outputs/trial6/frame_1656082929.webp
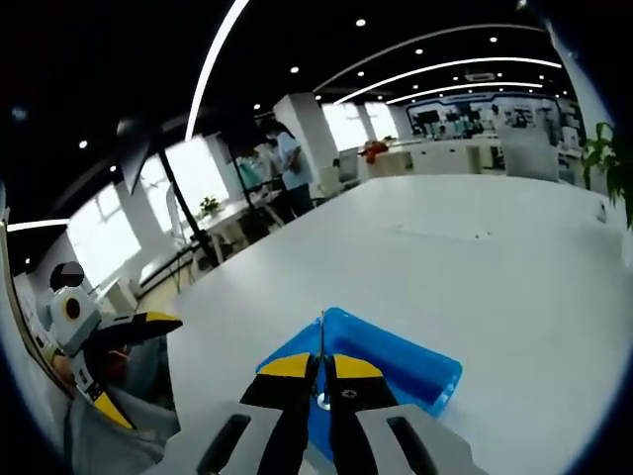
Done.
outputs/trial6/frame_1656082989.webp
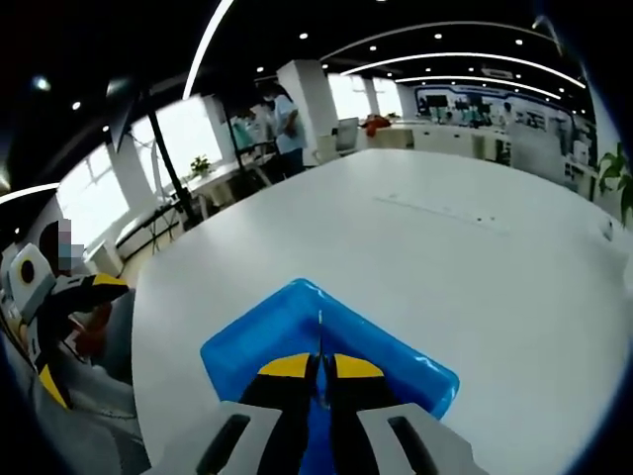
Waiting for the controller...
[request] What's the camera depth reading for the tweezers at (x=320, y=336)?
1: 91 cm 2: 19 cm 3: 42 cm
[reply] 2: 19 cm
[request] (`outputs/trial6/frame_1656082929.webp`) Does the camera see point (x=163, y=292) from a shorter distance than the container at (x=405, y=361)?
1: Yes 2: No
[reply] 2: No
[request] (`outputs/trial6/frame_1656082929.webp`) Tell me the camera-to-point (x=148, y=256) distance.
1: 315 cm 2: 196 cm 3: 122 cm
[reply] 1: 315 cm
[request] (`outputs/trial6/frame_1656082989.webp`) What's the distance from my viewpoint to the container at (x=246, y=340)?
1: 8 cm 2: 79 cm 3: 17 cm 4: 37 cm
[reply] 3: 17 cm
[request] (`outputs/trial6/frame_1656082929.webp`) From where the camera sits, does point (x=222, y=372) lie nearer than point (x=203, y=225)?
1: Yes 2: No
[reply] 1: Yes
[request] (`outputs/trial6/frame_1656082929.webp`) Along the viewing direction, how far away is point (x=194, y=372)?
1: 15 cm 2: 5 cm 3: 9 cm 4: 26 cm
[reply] 4: 26 cm
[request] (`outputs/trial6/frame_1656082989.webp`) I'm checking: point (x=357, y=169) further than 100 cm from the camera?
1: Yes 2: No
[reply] 2: No
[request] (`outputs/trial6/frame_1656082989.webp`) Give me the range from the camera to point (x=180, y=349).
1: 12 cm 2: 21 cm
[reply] 2: 21 cm
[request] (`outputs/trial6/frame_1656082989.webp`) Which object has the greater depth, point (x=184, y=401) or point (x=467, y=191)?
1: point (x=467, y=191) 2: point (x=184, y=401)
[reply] 1: point (x=467, y=191)
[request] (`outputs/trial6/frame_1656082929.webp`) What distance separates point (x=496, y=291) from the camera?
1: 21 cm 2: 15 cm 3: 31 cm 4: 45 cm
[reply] 1: 21 cm
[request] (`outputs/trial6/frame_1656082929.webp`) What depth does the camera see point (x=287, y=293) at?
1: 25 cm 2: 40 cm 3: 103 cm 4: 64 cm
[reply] 2: 40 cm
